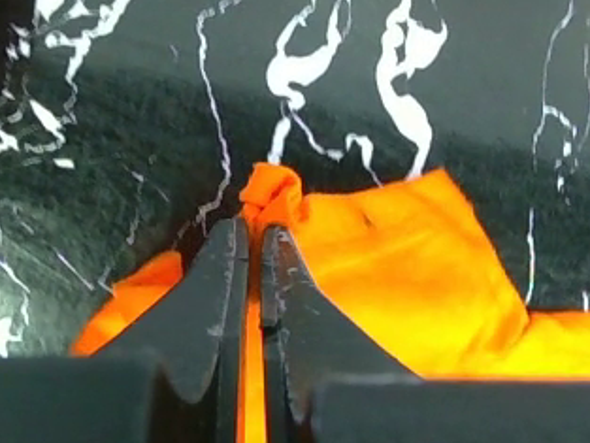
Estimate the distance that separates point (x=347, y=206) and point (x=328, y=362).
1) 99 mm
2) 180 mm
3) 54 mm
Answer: 2
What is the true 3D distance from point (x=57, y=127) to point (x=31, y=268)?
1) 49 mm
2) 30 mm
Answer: 1
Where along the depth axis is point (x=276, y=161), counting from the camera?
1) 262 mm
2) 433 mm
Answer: 1
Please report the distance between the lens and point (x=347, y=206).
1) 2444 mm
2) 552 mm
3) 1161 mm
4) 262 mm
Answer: 4
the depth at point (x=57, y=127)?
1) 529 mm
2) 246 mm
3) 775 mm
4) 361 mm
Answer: 2
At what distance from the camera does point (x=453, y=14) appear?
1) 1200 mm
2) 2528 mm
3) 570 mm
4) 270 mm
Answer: 4
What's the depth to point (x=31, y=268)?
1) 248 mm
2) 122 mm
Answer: 1
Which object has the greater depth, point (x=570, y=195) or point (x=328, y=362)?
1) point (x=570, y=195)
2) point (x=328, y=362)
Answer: 1
